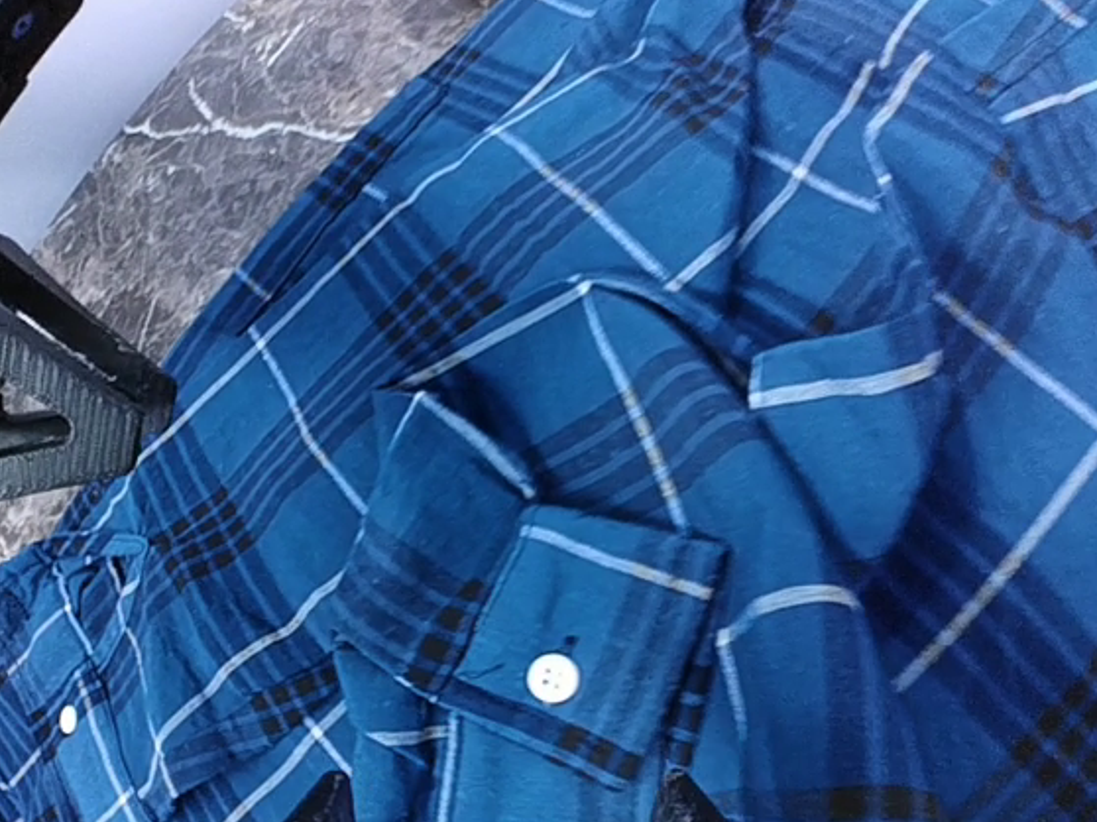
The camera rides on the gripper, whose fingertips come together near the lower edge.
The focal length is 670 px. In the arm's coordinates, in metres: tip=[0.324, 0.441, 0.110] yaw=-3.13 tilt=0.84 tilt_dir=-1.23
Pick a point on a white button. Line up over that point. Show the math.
White button: pixel (551, 675)
Spot straight below the gripper: (601, 757)
Error right in the image ≈ -0.012 m
Error up in the image ≈ 0.022 m
Image right, in the arm's axes = (cos(yaw), sin(yaw)) = (cos(-3.13), sin(-3.13)) = (-1.000, -0.012)
Image up, in the arm's axes = (-sin(yaw), cos(yaw)) = (0.012, -1.000)
Move = error right × image right + error up × image up = -0.012 × (-1.000, -0.012) + 0.022 × (0.012, -1.000) = (0.012, -0.022) m
Target = tip + move = (0.324, 0.441) + (0.012, -0.022) = (0.336, 0.419) m
Length of the move = √(0.012² + (-0.022)²) = 0.025 m
Lined up already (within 0.02 m)? 0.025 ≥ 0.02, so no
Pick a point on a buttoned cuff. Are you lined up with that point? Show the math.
Buttoned cuff: pixel (551, 622)
Spot straight below the gripper: (601, 757)
Error right in the image ≈ -0.012 m
Error up in the image ≈ 0.035 m
Image right, in the arm's axes = (cos(yaw), sin(yaw)) = (cos(-3.13), sin(-3.13)) = (-1.000, -0.012)
Image up, in the arm's axes = (-sin(yaw), cos(yaw)) = (0.012, -1.000)
Move = error right × image right + error up × image up = -0.012 × (-1.000, -0.012) + 0.035 × (0.012, -1.000) = (0.012, -0.035) m
Target = tip + move = (0.324, 0.441) + (0.012, -0.035) = (0.336, 0.406) m
Length of the move = √(0.012² + (-0.035)²) = 0.037 m
Lined up (within 0.02 m)? 0.037 ≥ 0.02, so no
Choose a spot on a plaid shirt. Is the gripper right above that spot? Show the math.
Plaid shirt: pixel (691, 356)
Spot straight below the gripper: (601, 757)
Error right in the image ≈ 0.031 m
Error up in the image ≈ 0.098 m
Image right, in the arm's axes = (cos(yaw), sin(yaw)) = (cos(-3.13), sin(-3.13)) = (-1.000, -0.012)
Image up, in the arm's axes = (-sin(yaw), cos(yaw)) = (0.012, -1.000)
Move = error right × image right + error up × image up = 0.031 × (-1.000, -0.012) + 0.098 × (0.012, -1.000) = (-0.030, -0.098) m
Target = tip + move = (0.324, 0.441) + (-0.030, -0.098) = (0.294, 0.343) m
Length of the move = √((-0.030)² + (-0.098)²) = 0.102 m
Lined up (within 0.02 m)? 0.102 ≥ 0.02, so no
